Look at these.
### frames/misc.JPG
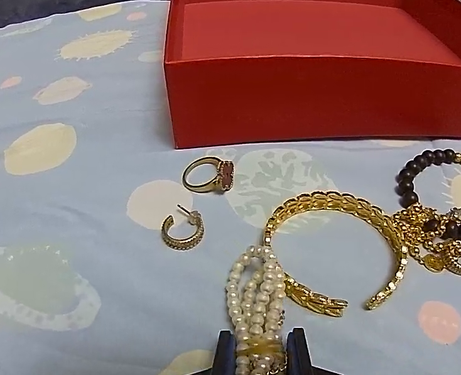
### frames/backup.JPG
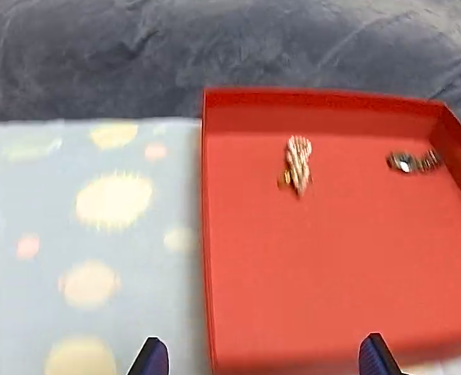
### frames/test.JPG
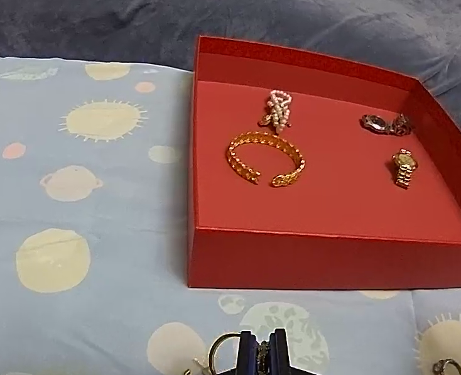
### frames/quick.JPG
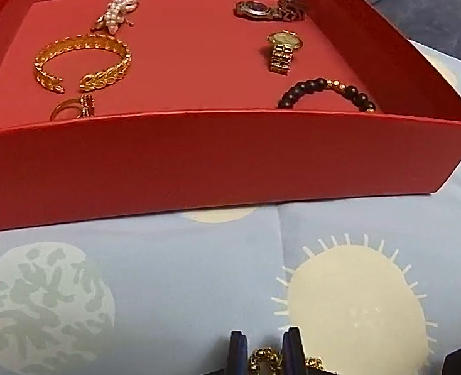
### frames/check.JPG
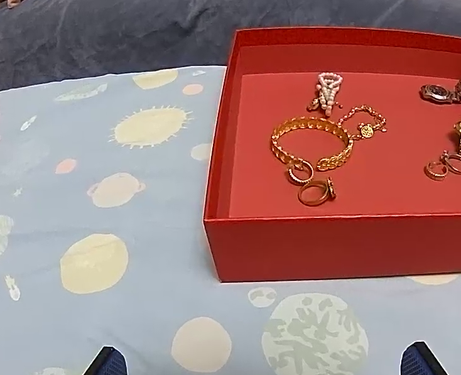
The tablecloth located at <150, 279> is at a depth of 21 centimetres.
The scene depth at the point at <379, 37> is 33 centimetres.
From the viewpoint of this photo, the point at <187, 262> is 22 centimetres away.
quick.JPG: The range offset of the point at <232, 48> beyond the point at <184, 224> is 10 centimetres.
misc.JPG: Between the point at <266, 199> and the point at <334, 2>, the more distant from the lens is the point at <334, 2>.
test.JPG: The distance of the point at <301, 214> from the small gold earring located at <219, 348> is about 12 centimetres.
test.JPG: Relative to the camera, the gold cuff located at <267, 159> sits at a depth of 30 centimetres.
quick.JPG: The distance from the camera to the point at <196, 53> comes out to 24 centimetres.
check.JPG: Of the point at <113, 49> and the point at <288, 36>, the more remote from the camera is the point at <113, 49>.
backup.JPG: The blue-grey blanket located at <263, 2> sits 71 centimetres from the camera.
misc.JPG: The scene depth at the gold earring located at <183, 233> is 16 centimetres.
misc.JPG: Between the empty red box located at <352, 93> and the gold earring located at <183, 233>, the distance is 10 centimetres.
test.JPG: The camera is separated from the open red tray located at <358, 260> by 20 centimetres.
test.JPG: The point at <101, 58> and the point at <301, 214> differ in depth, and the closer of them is the point at <301, 214>.
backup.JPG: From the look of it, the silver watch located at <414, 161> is 34 centimetres from the camera.
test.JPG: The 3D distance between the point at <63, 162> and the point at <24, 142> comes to 4 centimetres.
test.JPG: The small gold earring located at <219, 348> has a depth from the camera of 18 centimetres.
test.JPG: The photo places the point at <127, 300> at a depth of 19 centimetres.
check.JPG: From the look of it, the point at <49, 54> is 86 centimetres from the camera.
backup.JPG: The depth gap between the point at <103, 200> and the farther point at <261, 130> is 6 centimetres.
